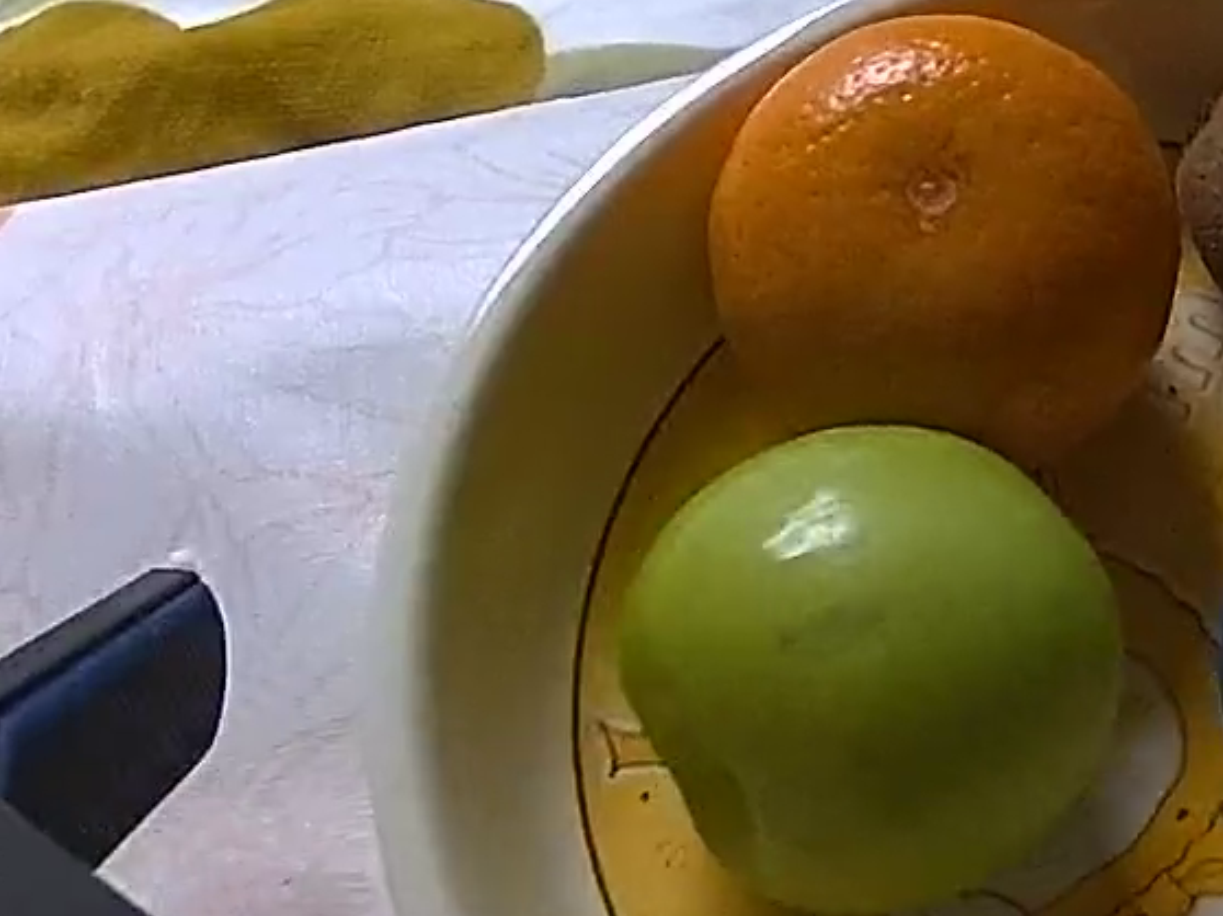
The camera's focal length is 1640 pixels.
The green apple is roughly 50 mm across.
The camera's distance to the bowl comes out to 178 mm.
